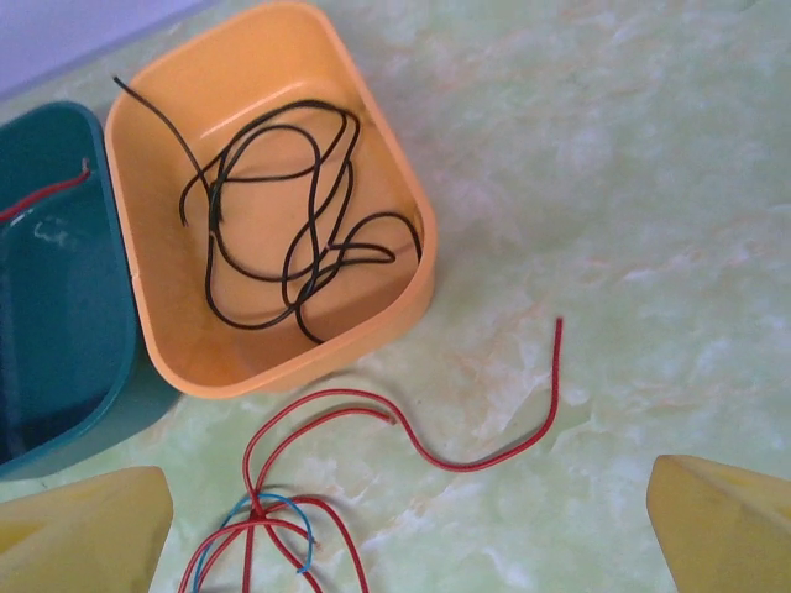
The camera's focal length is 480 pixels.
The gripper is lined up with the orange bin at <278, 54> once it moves 8.8cm to the left and 8.6cm up.
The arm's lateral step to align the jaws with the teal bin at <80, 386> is 22.0cm to the left.
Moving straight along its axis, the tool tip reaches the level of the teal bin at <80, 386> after 20.2cm.
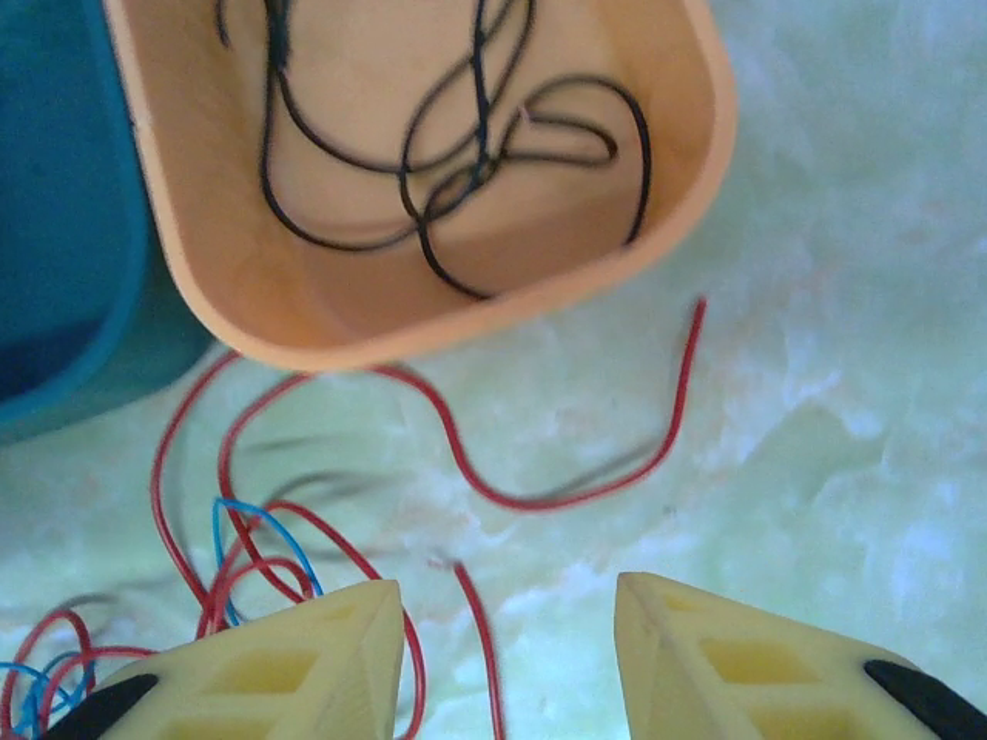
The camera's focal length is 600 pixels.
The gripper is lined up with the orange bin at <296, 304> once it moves 7.5cm to the left and 0.3cm up.
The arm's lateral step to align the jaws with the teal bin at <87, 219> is 17.3cm to the left.
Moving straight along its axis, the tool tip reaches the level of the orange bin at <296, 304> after 13.9cm.
